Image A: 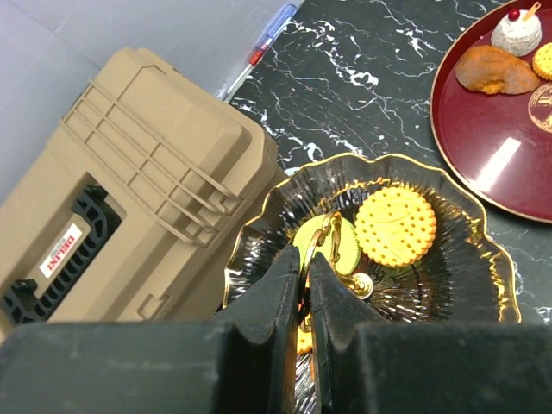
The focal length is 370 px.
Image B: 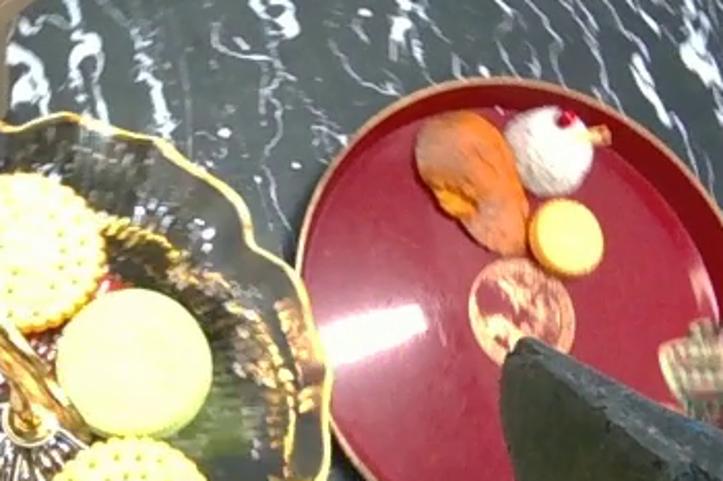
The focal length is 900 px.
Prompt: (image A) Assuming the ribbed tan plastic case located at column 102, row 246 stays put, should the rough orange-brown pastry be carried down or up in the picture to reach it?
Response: down

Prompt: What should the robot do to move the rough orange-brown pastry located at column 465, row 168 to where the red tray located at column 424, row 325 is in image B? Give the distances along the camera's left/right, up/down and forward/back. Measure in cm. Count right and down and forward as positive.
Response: (-2.9, 9.6, -1.6)

